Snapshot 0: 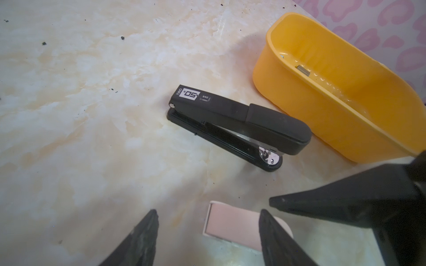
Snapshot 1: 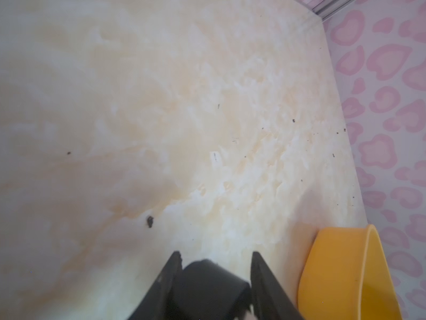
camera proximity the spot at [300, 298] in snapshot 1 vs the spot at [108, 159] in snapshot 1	the spot at [108, 159] in snapshot 1
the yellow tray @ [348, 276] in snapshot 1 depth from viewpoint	19 cm
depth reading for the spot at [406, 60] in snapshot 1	40 cm
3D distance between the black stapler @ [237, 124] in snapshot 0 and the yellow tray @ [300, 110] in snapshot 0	12 cm
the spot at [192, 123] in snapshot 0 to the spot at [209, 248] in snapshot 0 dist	12 cm
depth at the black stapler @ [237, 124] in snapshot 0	15 cm
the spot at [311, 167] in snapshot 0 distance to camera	20 cm
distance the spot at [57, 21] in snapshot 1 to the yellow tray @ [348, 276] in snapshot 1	31 cm
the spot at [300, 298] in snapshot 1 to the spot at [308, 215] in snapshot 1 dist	10 cm
